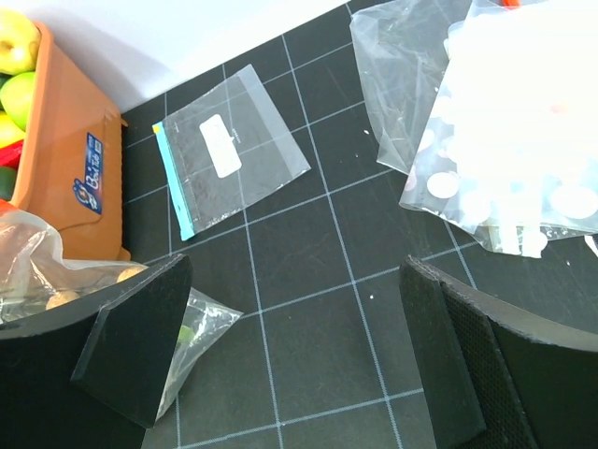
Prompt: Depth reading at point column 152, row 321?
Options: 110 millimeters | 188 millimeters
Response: 110 millimeters

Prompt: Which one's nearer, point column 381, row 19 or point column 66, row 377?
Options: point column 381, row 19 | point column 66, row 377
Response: point column 66, row 377

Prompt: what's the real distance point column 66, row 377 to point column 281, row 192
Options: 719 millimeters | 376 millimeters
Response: 376 millimeters

